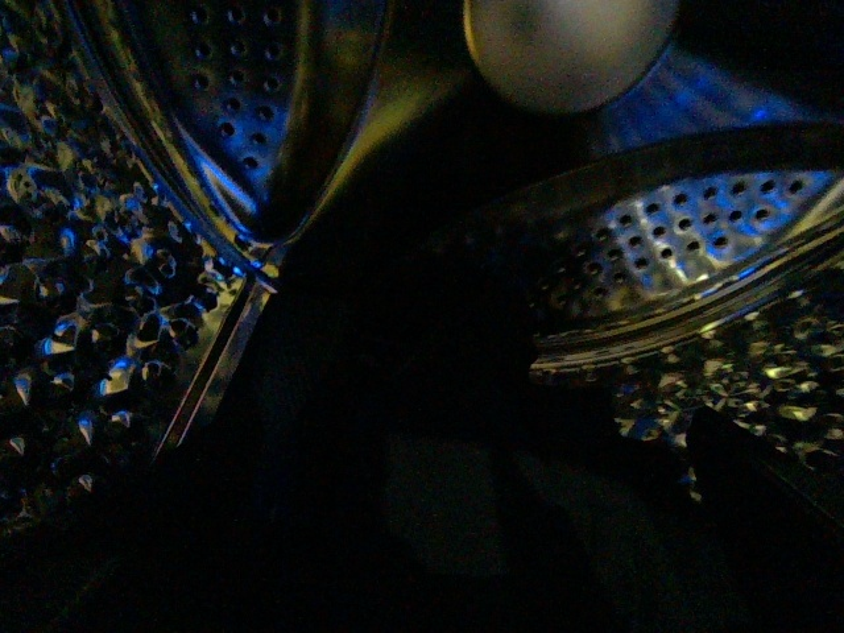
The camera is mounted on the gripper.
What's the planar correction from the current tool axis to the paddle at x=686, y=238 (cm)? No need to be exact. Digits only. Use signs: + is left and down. (-18, 6)
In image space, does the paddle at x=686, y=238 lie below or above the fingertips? above
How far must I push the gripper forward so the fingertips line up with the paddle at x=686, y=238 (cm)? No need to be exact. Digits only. 27
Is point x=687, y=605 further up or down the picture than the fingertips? down
